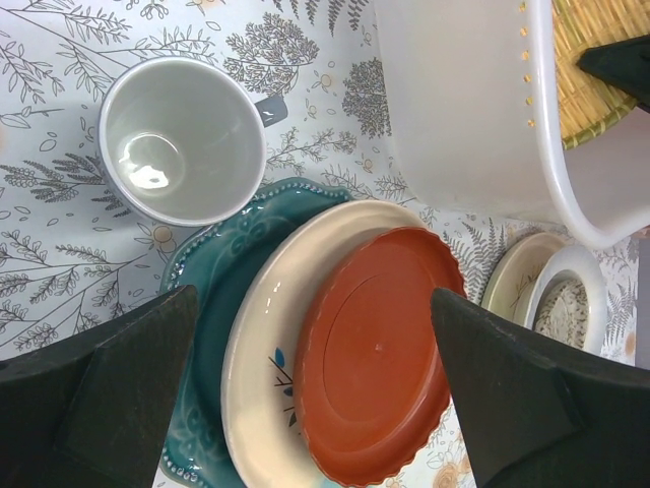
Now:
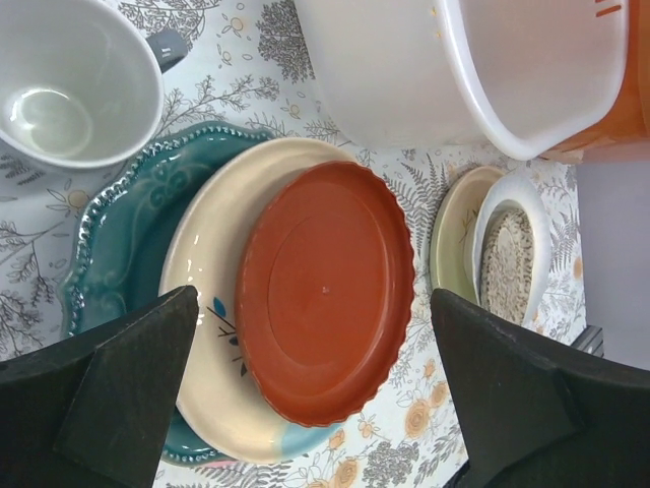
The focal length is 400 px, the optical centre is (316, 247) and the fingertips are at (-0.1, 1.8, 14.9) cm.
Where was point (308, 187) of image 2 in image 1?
[377, 249]
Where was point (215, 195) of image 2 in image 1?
[293, 251]
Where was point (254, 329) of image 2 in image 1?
[308, 382]
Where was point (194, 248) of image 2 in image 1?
[267, 300]
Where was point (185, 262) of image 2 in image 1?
[257, 313]
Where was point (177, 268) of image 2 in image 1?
[249, 318]
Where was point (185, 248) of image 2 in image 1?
[259, 300]
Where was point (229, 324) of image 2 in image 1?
[286, 375]
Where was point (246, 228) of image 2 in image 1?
[315, 283]
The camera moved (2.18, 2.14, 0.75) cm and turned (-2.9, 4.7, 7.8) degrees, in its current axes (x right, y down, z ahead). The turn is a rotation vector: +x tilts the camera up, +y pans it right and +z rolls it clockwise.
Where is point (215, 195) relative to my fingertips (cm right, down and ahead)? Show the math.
In image 1: (293, 251)
Lens distortion: small
Corrected for the turn = (293, 251) rotated by (2.9, -4.7, -7.8) degrees = (259, 236)
Parallax in x = 259 - 215 = 44 px
Pixels from centre = 259 - 316 = -57 px
Depth = (focal length * move right - pixels from centre * move ahead) / parallax = (400 * 2.18 - (-57) * 0.75) / 44 = (872 - (-42.75)) / 44 = 914.75 / 44 = 20.8 cm
Right of the camera = (x - centre x) * depth / focal length = (215 - 316) * 20.8 / 400 = -5.3 cm
Down from the camera = (y - centre y) * depth / focal length = (195 - 247) * 20.8 / 400 = -2.7 cm
From the fingertips = (right, down, depth) - fingertips = (-5.3, -2.7, 20.8) - (-0.1, 1.8, 14.9) = (-5.2, -4.5, 5.9) cm
If I closed now, would that point be between the fingertips? no
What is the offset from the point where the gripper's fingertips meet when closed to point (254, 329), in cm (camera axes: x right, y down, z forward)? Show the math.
In image 1: (308, 382)
Lens distortion: small
Corrected for the turn = (308, 382) rotated by (2.9, -4.7, -7.8) degrees = (292, 362)
Parallax in x = 292 - 254 = 38 px
Pixels from centre = 292 - 316 = -24 px
Depth = (focal length * move right - pixels from centre * move ahead) / parallax = (400 * 2.18 - (-24) * 0.75) / 38 = (872 - (-18)) / 38 = 890 / 38 = 23.4 cm
Right of the camera = (x - centre x) * depth / focal length = (254 - 316) * 23.4 / 400 = -3.6 cm
Down from the camera = (y - centre y) * depth / focal length = (329 - 247) * 23.4 / 400 = 4.8 cm
From the fingertips = (right, down, depth) - fingertips = (-3.6, 4.8, 23.4) - (-0.1, 1.8, 14.9) = (-3.5, 3.0, 8.5) cm
If I closed now, would that point be between the fingertips? no
